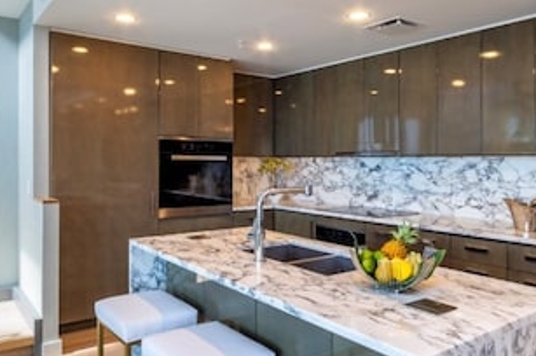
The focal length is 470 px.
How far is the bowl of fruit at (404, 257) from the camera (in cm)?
161.1
